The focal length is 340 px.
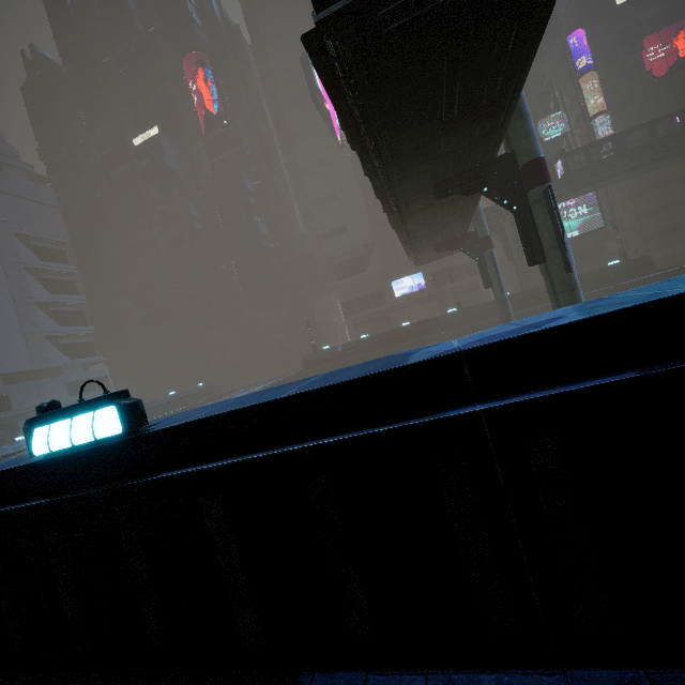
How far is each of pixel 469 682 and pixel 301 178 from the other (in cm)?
7054

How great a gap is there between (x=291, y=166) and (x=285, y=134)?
607cm

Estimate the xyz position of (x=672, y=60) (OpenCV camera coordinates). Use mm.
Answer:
(39768, -33967, 41250)

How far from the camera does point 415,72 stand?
329 inches

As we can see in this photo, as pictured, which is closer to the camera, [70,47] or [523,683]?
[523,683]

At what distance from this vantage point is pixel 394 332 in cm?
4441

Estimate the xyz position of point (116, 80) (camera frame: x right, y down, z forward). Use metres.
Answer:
(-45.89, -53.05, 69.44)

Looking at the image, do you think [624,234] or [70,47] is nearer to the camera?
[624,234]

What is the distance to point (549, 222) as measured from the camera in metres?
13.7

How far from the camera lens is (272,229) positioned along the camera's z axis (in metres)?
63.2

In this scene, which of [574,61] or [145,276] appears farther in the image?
[145,276]

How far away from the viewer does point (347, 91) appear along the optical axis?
893 cm

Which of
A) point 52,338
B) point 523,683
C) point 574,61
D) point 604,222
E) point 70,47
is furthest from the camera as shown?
point 70,47

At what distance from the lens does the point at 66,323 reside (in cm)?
6169

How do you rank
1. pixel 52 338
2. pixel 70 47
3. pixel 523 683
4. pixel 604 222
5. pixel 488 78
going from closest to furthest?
1. pixel 523 683
2. pixel 488 78
3. pixel 604 222
4. pixel 52 338
5. pixel 70 47

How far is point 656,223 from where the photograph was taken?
44312 millimetres

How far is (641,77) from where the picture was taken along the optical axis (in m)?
42.3

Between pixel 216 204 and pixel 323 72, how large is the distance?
6124cm

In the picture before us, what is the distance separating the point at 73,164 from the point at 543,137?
286ft

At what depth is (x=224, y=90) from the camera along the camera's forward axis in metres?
62.5

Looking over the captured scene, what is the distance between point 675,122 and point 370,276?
1732 inches

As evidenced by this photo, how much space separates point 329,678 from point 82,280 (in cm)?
8824

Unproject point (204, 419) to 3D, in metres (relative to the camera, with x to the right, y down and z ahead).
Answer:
(-1.12, 0.62, 2.79)
